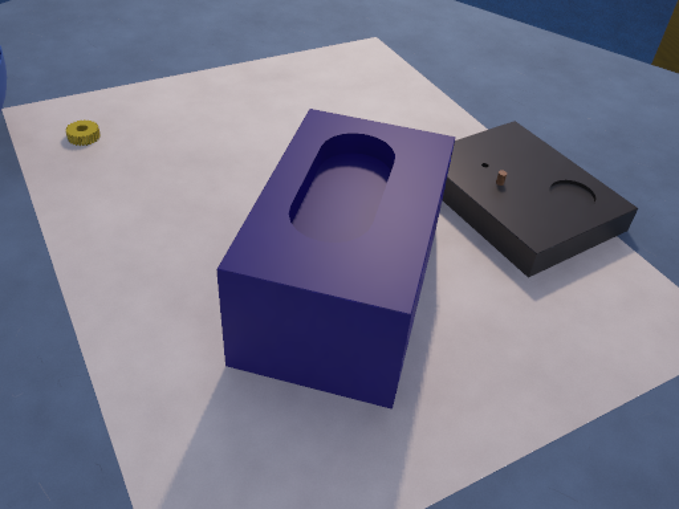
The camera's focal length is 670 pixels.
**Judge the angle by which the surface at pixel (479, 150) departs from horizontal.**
0°

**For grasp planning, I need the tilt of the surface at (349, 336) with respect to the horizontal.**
90°

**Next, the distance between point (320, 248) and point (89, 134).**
11 inches

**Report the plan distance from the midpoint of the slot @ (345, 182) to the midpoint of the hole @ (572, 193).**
7 inches

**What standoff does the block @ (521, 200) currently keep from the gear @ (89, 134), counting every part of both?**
10 inches

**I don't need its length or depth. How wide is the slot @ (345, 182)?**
2 inches

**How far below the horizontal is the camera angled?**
43°

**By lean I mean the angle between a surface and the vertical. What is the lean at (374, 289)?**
90°

